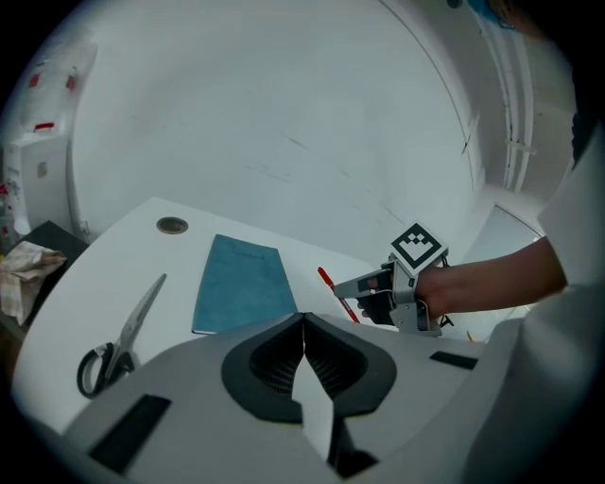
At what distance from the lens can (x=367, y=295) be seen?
0.213 metres

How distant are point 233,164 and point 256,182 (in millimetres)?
118

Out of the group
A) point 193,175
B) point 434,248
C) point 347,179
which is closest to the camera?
point 434,248

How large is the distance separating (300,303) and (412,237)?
8.68 inches

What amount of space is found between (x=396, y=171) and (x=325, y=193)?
47.6 cm

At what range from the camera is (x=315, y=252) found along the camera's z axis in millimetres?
493

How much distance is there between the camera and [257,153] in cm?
48.0

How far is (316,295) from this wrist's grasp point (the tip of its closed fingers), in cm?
20.3

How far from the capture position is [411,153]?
25.49 inches

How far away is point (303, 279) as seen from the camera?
332 mm

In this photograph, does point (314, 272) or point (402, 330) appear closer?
point (402, 330)

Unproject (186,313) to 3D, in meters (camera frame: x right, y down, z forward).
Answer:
(-0.143, 0.088, 0.140)

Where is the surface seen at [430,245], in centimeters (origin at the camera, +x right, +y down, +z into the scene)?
(17.5, 0.3, 15.4)

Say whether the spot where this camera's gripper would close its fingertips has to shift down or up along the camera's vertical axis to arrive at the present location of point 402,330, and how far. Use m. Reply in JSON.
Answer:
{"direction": "down", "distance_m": 0.070}

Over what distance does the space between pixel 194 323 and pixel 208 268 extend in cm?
9.6

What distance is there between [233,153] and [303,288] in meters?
0.528

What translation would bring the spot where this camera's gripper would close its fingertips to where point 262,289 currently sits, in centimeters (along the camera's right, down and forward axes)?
(-7.3, 2.5, 11.8)

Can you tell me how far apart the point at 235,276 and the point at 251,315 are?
0.244 feet

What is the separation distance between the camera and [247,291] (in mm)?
210

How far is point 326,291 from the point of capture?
33.2 centimetres

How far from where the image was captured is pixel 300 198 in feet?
2.066

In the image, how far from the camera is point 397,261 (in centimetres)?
18.0

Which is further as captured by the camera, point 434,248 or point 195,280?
point 195,280

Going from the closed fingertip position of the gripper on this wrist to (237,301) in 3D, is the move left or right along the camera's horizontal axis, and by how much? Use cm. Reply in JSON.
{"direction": "left", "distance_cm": 9.9}

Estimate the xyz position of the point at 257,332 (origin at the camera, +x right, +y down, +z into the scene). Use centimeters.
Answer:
(-2.4, 4.9, 7.0)

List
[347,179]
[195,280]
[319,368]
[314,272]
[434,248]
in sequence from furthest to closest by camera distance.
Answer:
[347,179] > [314,272] > [195,280] > [434,248] > [319,368]

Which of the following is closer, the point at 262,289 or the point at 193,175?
the point at 262,289
